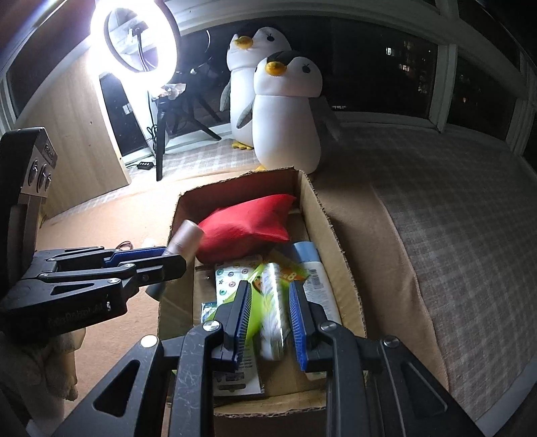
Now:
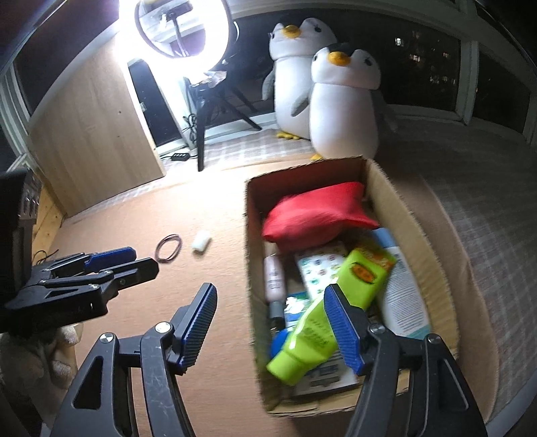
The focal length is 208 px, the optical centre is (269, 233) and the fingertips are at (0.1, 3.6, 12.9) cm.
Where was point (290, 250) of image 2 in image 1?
[208, 261]
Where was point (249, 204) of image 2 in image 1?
[177, 217]
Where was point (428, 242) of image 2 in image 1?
[345, 258]
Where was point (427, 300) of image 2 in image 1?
[344, 320]
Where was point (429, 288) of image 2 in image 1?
[346, 308]
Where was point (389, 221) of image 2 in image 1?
[315, 234]
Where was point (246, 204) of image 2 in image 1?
[174, 216]
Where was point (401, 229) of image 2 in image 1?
[323, 243]
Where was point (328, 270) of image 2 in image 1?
[237, 283]
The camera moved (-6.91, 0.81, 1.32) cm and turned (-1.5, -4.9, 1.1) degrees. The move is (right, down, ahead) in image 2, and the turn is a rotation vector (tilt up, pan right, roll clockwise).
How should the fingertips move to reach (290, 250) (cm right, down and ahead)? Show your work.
Match in image 1: (208, 261)
Lens distortion: small
Without the rotation = (208, 261) rotated by (1.5, 4.9, -1.1) degrees = (228, 256)
Shift in x = 228 - 290 = -62 px
Pixels from centre = 228 - 269 = -41 px
Depth = (focal length × move right - pixels from centre × move ahead) / shift = (208 × (-6.91) - (-41) × 1.32) / (-62) = (-1437.28 - (-54.12)) / (-62) = -1383.16 / (-62) = 22.3 cm
Right of the camera = (x - centre x) × depth / focal length = (290 - 269) × 22.3 / 208 = 2.3 cm
Down from the camera = (y - centre y) × depth / focal length = (250 - 233) × 22.3 / 208 = 1.8 cm
From the fingertips = (right, down, depth) - fingertips = (2.3, 1.8, 22.3) - (0.1, 3.6, 12.9) = (2.2, -1.8, 9.4) cm
Would closing now pinch that exact spot? no
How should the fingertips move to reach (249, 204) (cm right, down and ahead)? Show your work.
Match in image 1: (177, 217)
Lens distortion: too large to triangulate
Depth ≈ 24.1 cm
Right of the camera = (x - centre x) × depth / focal length = (249 - 269) × 24.1 / 208 = -2.3 cm
Down from the camera = (y - centre y) × depth / focal length = (204 - 233) × 24.1 / 208 = -3.4 cm
From the fingertips = (right, down, depth) - fingertips = (-2.3, -3.4, 24.1) - (0.1, 3.6, 12.9) = (-2.4, -7.0, 11.2) cm
Would closing now pinch that exact spot? no
